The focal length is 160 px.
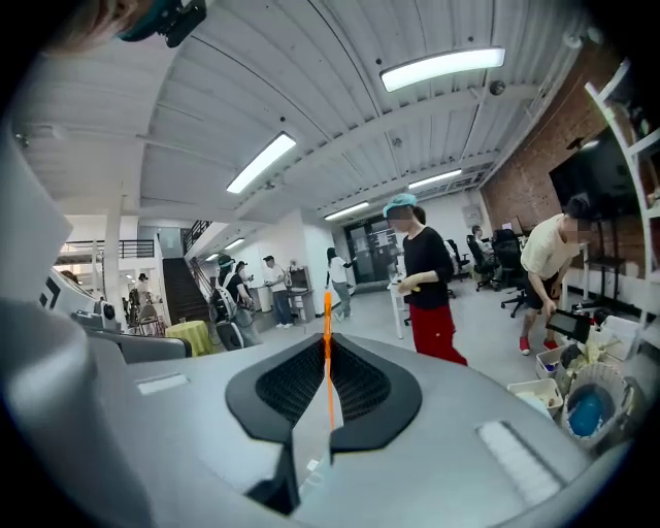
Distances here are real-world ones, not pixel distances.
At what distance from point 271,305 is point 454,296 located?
4619 millimetres

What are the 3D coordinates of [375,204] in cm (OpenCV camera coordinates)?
(136.3, -169.0, 442.1)

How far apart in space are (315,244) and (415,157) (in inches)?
122.50

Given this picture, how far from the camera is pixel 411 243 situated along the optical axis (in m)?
0.96

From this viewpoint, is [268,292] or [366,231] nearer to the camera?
[268,292]

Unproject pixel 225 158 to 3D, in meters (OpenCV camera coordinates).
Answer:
(-1.453, -1.419, 1.674)

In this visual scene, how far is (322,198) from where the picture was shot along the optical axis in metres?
3.81

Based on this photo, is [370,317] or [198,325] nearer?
[198,325]

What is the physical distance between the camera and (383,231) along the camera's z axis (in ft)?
16.90

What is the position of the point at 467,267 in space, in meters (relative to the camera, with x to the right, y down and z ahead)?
(4.143, 0.205, 3.802)

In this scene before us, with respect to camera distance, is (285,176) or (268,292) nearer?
(285,176)

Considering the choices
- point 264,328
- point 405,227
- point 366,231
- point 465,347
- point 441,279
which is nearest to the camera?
point 441,279

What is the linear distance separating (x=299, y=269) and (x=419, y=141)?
3695 millimetres

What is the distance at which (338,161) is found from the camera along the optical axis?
243.5cm

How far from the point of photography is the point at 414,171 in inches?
120.75

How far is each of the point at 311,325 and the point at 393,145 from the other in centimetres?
378.6

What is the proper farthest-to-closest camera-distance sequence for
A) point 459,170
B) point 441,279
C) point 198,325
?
point 459,170 → point 198,325 → point 441,279

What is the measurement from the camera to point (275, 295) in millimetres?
3424

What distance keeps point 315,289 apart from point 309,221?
1.85 m

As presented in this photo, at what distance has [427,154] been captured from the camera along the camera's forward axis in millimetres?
2403

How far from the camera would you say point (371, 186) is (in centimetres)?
356.1

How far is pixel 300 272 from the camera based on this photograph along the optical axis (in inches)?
152.05

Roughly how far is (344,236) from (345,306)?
10.823ft
